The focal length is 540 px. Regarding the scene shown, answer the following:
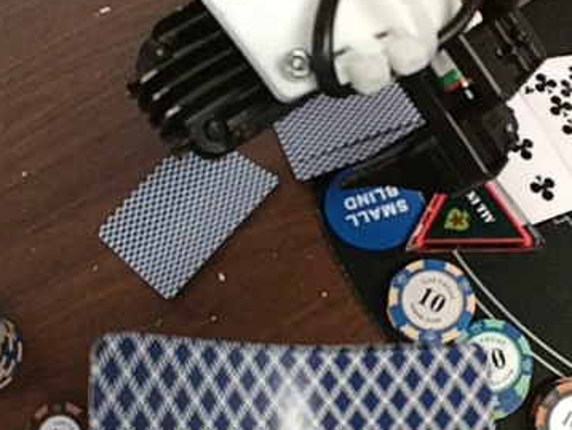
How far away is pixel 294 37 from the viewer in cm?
11.8

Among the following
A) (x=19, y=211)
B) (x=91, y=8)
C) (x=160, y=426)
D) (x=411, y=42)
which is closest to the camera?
(x=160, y=426)

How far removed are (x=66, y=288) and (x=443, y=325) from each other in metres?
0.195

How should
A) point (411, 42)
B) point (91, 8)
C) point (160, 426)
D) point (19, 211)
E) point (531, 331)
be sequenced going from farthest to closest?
1. point (91, 8)
2. point (19, 211)
3. point (531, 331)
4. point (411, 42)
5. point (160, 426)

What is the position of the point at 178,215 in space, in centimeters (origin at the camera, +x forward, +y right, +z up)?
(28.5, -5.8, 0.0)

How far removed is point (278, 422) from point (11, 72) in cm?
38.0

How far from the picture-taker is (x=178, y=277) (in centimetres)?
26.5

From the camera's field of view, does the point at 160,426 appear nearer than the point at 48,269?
Yes

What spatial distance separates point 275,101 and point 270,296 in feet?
0.487

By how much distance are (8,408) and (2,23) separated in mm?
311

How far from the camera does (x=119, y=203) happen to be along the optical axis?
29.3 centimetres

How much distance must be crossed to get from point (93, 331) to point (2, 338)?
50 millimetres

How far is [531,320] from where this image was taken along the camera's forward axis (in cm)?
23.3

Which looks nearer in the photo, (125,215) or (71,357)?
(71,357)

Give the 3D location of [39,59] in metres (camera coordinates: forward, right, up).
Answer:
(0.359, -0.182, 0.116)

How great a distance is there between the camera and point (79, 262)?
280 mm

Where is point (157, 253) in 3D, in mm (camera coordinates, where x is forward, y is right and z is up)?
(276, -67, -19)

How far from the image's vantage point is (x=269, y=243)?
10.66 inches

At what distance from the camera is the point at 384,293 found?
0.249 metres

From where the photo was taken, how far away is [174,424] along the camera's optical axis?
0.214 feet

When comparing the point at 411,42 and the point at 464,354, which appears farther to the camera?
the point at 411,42

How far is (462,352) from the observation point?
0.241ft

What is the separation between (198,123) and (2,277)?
0.223 meters
